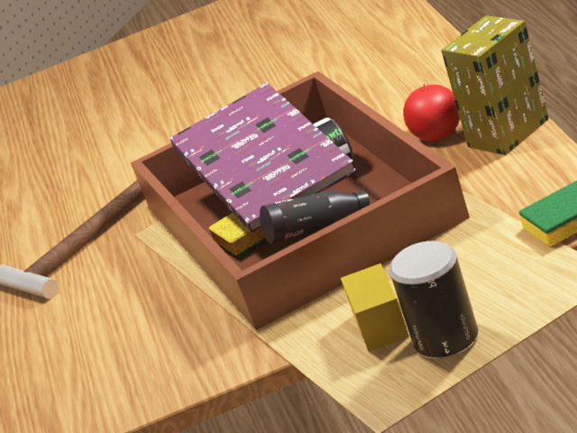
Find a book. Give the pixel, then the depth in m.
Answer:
(261, 153), 1.961 m

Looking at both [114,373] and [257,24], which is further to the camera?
[257,24]

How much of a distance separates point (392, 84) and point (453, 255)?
66.4cm

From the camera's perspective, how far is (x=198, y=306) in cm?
187.4

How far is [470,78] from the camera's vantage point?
191.7 centimetres

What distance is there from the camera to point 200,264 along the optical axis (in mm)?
1941

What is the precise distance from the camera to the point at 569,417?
113.89 inches

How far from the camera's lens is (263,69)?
239.5 centimetres

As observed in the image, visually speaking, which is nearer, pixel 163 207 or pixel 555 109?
pixel 163 207

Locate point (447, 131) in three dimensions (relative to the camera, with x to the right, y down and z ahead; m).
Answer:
(0.212, -0.114, 2.012)

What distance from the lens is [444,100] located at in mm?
2000

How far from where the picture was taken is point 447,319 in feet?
5.264

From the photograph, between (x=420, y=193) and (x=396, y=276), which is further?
(x=420, y=193)

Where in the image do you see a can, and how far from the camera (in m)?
(434, 299), 1.589 m

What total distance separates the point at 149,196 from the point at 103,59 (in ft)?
2.052

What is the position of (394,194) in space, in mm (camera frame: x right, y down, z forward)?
(127, -26, 1804)

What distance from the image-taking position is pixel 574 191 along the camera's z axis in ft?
5.853

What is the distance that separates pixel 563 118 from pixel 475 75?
198.6 centimetres

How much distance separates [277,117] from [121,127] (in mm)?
444
